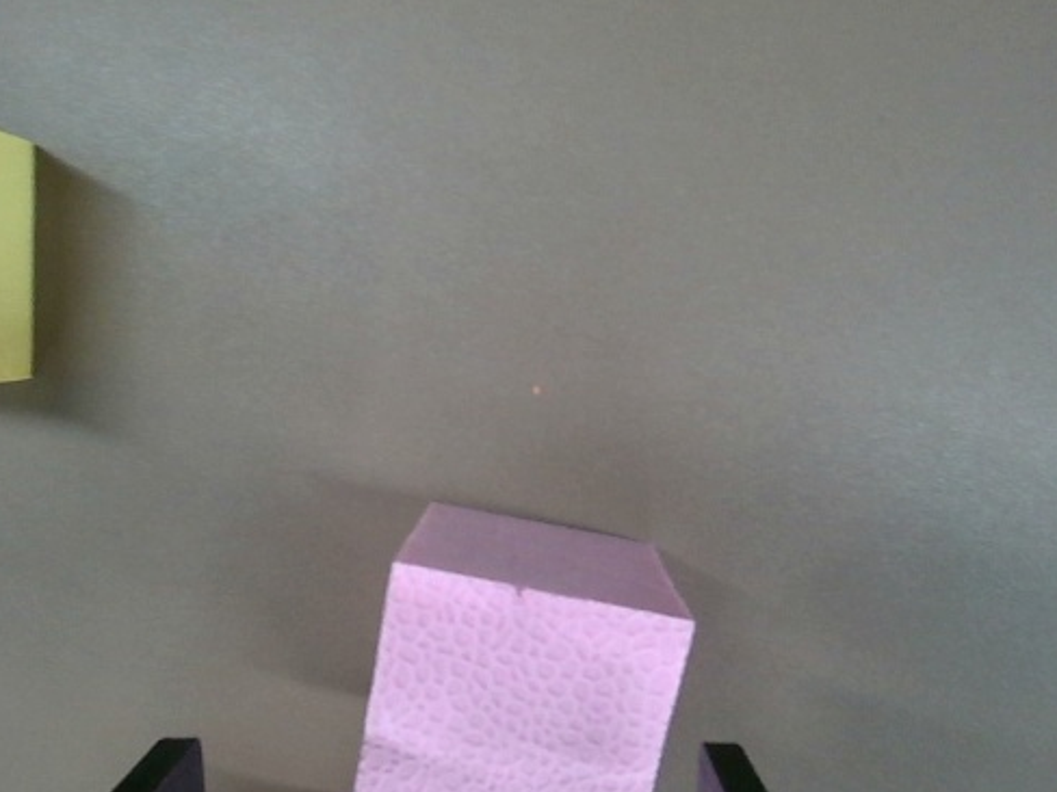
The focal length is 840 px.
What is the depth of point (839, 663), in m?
0.226
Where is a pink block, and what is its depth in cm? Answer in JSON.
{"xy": [536, 637], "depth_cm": 16.6}
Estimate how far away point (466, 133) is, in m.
0.210
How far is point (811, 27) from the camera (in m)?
0.201
